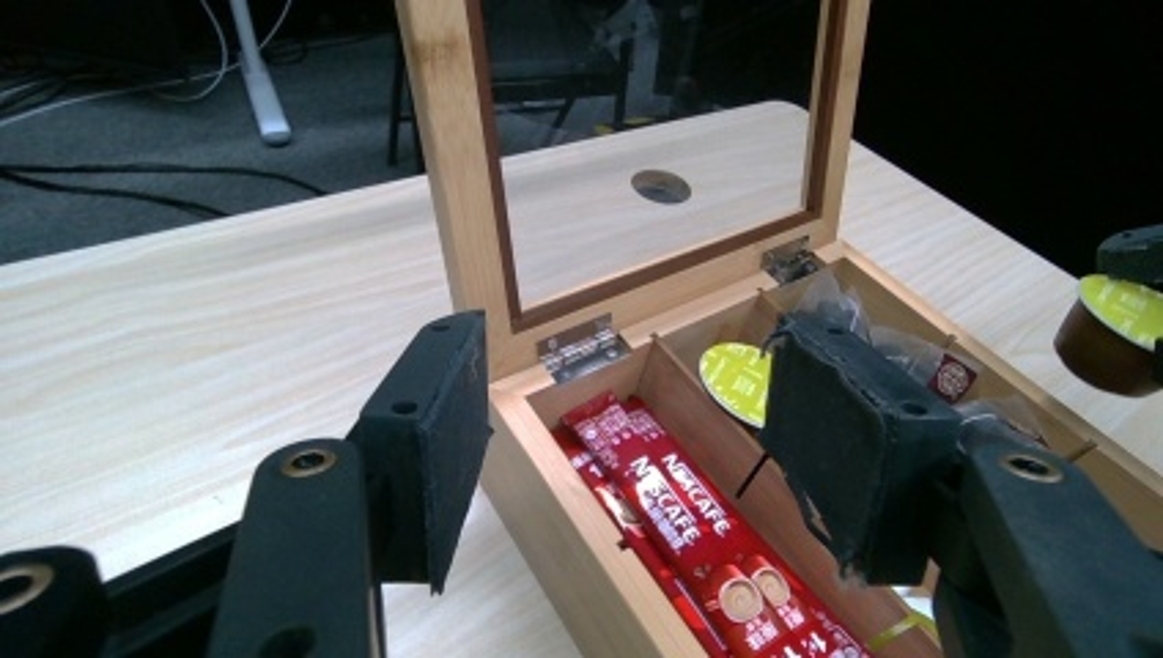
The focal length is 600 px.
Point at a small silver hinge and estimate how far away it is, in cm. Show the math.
Pixel: (588, 346)
Endpoints: (574, 330), (590, 371)
Size in pixels = sqrt((590 - 574)^2 + (371 - 330)^2) = 44 px
True size: about 1.8 cm
Depth = focal length * true size / size in pixels = 600 * 1.8 / 44 = 24.5 cm
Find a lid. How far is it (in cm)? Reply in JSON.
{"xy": [613, 226], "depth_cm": 25.4}
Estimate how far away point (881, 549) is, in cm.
7.7
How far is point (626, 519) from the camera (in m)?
0.231
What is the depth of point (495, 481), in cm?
26.2
